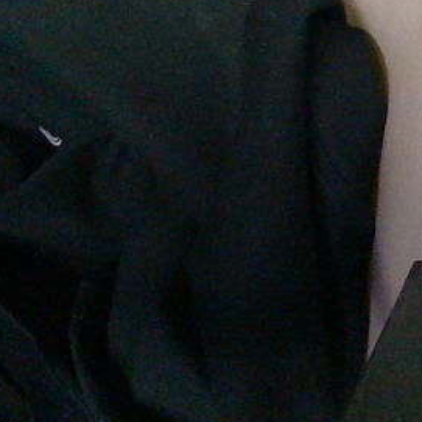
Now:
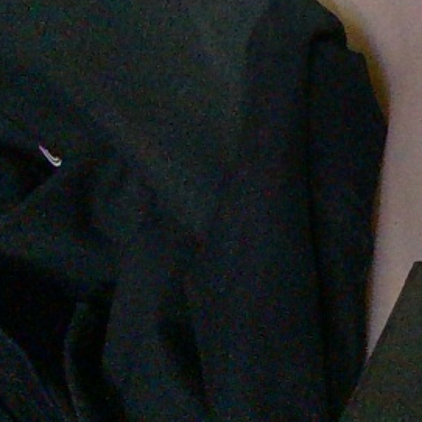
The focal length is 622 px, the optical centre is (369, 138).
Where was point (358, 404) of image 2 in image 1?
on the gripper
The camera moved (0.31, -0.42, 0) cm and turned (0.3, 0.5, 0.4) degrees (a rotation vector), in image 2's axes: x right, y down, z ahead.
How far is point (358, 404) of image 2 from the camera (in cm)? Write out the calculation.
In image 1: it moves with the camera, so can't triangulate
Depth by eye ≈ 6.8 cm
